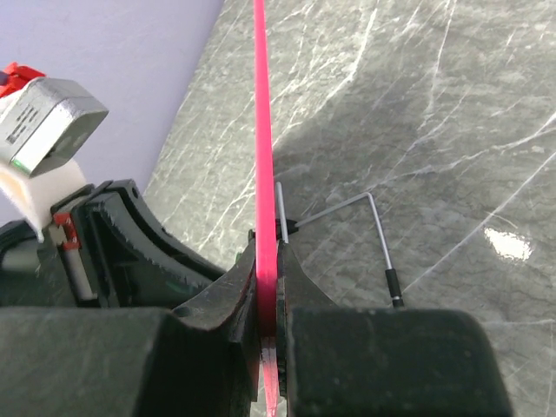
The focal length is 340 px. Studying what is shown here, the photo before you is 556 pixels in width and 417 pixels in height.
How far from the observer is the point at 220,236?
0.545 meters

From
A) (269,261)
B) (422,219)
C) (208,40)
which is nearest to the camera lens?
(269,261)

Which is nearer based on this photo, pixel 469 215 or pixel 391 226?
pixel 469 215

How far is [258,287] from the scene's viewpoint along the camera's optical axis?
0.101 meters

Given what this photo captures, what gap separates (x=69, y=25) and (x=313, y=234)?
2.056 ft

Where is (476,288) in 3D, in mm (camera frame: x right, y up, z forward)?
(159, -68, 281)

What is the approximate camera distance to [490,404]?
2.9 cm

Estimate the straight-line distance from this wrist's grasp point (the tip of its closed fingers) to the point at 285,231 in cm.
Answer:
29.4

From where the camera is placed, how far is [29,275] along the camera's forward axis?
18.0 cm

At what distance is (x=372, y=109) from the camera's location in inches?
15.90

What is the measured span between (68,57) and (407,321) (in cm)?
81.6

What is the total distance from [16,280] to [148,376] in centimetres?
20.0

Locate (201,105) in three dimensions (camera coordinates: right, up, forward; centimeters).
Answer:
(-17.3, 21.1, 70.9)

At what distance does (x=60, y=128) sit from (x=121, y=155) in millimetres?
680

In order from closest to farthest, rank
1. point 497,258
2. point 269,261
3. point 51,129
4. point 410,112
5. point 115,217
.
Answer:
point 269,261, point 51,129, point 115,217, point 497,258, point 410,112

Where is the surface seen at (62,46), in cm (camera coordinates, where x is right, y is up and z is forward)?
(-42.5, 30.7, 64.6)

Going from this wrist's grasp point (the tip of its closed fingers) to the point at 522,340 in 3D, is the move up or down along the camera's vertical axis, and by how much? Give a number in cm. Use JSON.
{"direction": "down", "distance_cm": 8.2}

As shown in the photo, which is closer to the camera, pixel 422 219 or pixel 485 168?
pixel 485 168

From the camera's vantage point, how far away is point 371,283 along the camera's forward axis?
347 mm

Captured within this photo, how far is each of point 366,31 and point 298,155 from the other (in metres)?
0.184

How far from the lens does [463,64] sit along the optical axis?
340 millimetres

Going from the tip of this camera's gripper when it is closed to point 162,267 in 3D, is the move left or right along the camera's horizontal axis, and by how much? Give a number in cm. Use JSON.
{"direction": "left", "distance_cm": 6.4}

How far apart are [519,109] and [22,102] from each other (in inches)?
13.94

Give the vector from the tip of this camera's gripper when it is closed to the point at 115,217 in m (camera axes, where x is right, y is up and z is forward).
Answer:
(-0.084, 0.013, 0.029)

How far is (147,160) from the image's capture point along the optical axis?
2.643 ft

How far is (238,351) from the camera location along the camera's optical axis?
62 millimetres

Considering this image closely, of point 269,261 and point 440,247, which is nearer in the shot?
point 269,261
